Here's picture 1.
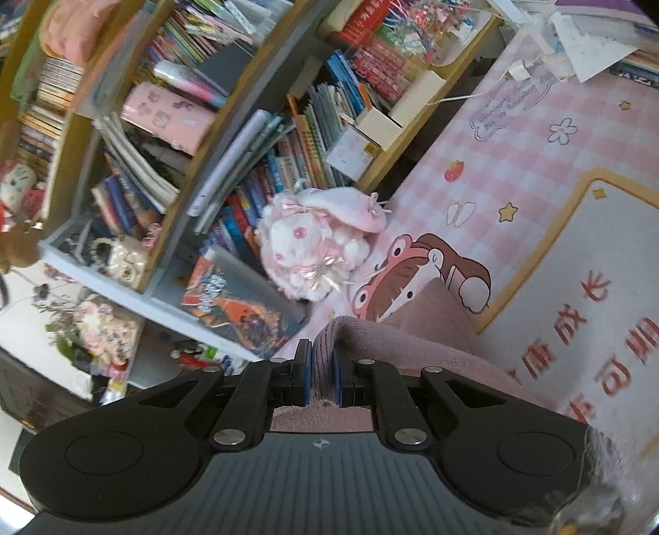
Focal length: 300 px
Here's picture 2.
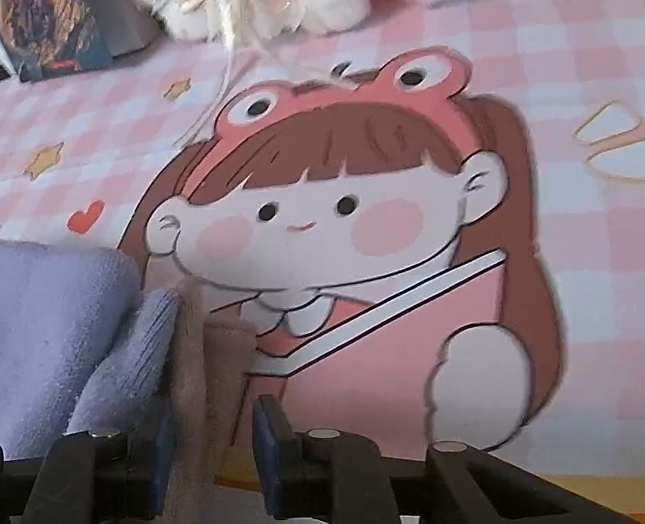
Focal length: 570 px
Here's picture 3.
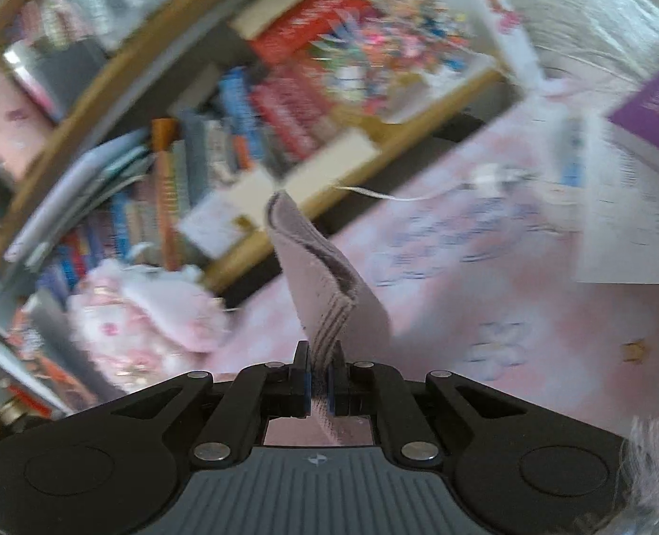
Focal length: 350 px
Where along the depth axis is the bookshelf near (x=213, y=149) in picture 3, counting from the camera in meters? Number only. 0.421
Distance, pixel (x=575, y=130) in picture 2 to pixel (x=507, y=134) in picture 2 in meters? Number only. 0.030
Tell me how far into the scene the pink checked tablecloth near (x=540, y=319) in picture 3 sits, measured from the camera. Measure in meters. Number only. 0.191
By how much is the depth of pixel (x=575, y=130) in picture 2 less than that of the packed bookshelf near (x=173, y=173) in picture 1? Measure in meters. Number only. 0.291
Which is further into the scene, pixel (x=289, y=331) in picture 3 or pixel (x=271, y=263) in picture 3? pixel (x=271, y=263) in picture 3
